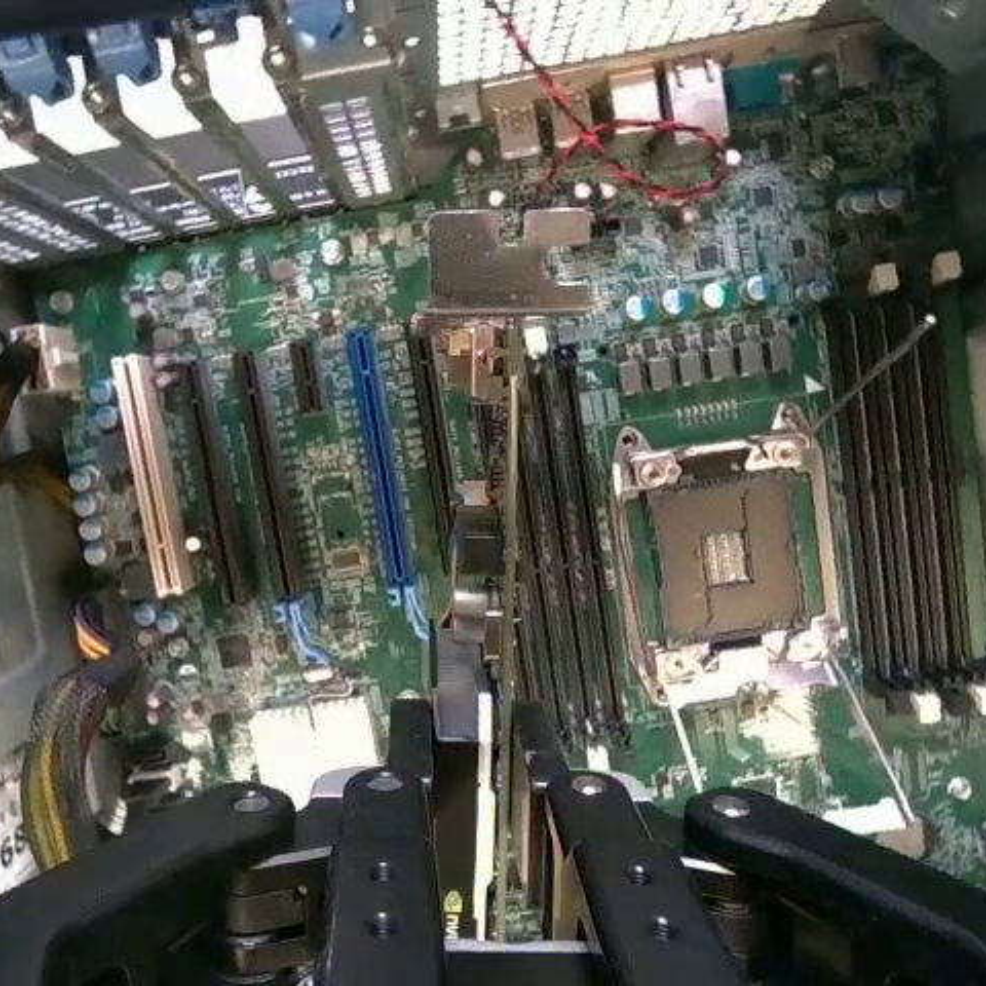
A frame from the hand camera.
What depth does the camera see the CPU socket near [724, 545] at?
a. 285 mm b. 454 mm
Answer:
a
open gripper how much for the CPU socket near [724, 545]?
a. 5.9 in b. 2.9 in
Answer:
b
